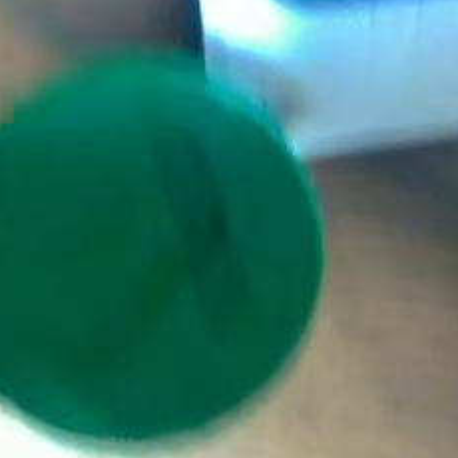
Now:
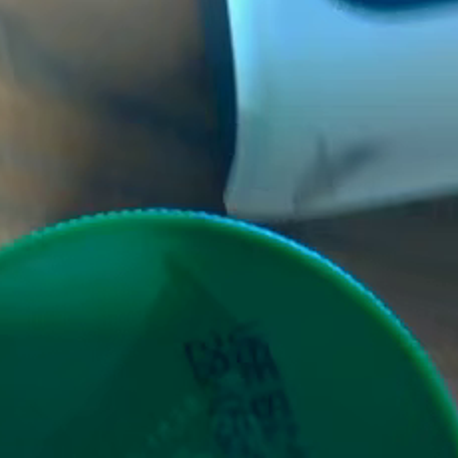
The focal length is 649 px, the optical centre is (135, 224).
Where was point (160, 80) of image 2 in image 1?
[154, 51]
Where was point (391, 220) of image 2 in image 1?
[330, 166]
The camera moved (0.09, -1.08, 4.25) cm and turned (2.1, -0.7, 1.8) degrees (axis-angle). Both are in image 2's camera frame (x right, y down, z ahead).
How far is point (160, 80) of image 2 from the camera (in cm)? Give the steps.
Same point in image 1: (154, 51)
Lens distortion: small
Without the rotation = (154, 51) rotated by (-2.1, 0.7, -1.8) degrees = (157, 76)
Shift in y = 76 − 80 = -4 px, too small to triangulate
Estimated depth ≈ 15.0 cm
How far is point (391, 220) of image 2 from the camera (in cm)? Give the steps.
Same point in image 1: (330, 166)
Lens distortion: small
Without the rotation = (330, 166) rotated by (-2.1, 0.7, -1.8) degrees = (337, 184)
Shift in x = 337 − 391 = -54 px
Pixels from centre = 337 − 135 = 202 px
Depth = (focal length × move right − pixels from centre × move ahead) / shift = (649 × 0.09 − 202 × 4.25) / (-54) = (58.41 − 858.5) / (-54) = -800.09 / (-54) = 14.8 cm
